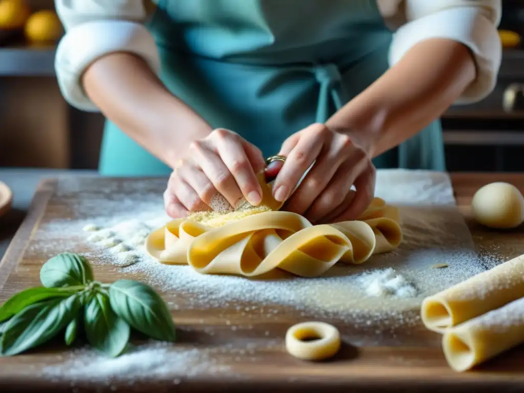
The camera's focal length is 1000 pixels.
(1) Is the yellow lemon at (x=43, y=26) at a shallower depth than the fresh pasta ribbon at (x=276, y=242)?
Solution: No
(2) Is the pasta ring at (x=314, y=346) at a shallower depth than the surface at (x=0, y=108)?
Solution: Yes
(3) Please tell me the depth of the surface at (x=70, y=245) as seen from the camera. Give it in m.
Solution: Approximately 0.974 metres.
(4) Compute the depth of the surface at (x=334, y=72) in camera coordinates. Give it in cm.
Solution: Roughly 117.4 centimetres from the viewpoint.
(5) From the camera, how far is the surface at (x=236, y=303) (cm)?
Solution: Its depth is about 84.1 centimetres.
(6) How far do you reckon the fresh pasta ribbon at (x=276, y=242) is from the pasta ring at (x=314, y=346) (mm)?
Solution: Around 174 millimetres, point to point.
